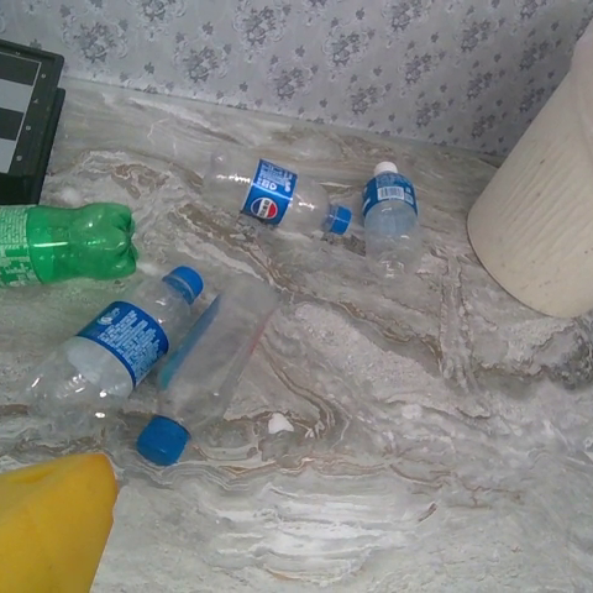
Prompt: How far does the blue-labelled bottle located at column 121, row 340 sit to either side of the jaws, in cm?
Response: I'd say 16.0 centimeters left.

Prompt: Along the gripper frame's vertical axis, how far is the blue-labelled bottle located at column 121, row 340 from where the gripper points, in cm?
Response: It's 9.8 centimeters down in the gripper's frame.

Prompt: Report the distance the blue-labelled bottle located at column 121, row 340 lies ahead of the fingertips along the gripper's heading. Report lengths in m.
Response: Estimated 0.216 meters.

